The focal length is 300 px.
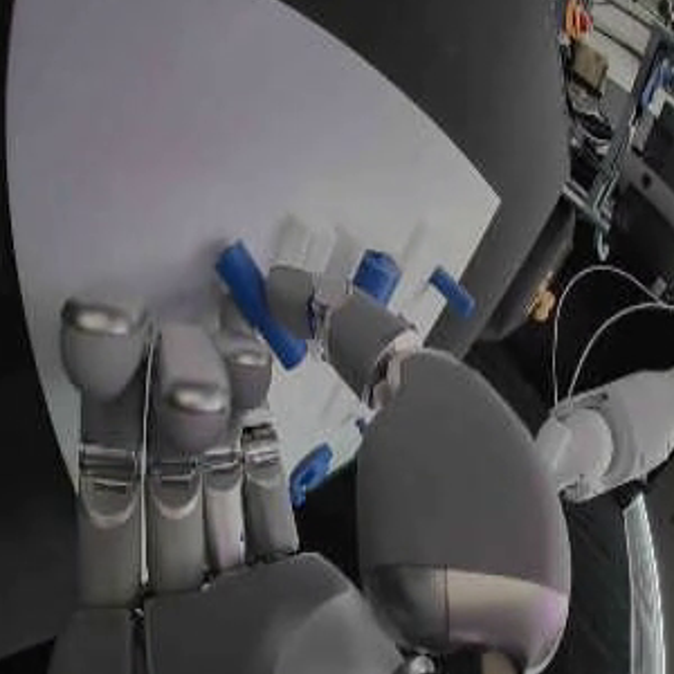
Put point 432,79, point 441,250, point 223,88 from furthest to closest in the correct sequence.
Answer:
1. point 441,250
2. point 432,79
3. point 223,88

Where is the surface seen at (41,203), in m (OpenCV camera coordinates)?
(-0.087, -0.037, 0.061)

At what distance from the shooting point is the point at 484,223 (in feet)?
1.020

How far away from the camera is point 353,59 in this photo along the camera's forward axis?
0.370 ft

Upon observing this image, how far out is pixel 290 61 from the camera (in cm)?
9.7

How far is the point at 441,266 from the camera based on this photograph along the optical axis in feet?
0.924

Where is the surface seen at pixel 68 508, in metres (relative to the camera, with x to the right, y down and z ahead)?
(-0.161, 0.080, 0.122)

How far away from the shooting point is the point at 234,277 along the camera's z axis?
0.118 meters

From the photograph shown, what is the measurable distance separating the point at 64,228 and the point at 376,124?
0.139 meters

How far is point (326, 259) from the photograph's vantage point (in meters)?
0.169

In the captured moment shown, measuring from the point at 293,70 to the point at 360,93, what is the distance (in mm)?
37

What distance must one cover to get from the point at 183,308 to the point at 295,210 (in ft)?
0.206

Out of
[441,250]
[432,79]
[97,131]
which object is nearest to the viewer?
[97,131]

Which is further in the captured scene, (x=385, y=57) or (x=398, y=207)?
(x=398, y=207)

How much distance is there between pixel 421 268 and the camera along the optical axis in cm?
25.4

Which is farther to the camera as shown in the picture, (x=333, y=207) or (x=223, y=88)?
(x=333, y=207)

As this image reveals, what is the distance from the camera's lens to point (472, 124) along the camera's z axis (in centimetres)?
20.0

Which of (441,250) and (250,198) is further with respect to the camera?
(441,250)

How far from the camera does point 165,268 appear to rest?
0.349ft

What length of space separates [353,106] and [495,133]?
0.575 ft

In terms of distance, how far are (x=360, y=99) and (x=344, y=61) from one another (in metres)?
0.018

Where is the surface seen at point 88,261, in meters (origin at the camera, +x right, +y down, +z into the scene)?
(-0.085, -0.024, 0.082)

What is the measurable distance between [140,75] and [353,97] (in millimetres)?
89
